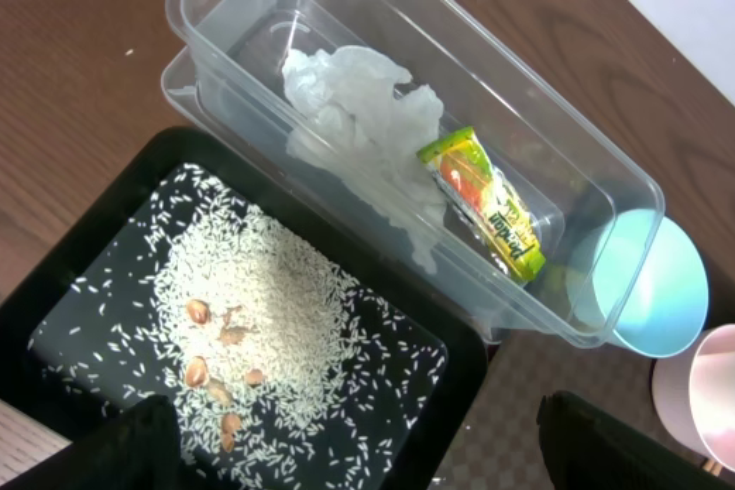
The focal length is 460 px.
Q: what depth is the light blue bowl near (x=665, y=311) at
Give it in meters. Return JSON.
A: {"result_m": 0.397}
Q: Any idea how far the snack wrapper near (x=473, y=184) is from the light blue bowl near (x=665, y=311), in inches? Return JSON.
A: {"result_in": 8.3}
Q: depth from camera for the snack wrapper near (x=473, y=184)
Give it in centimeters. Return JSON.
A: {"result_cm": 36.1}
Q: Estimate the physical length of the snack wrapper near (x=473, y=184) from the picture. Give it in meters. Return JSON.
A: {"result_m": 0.134}
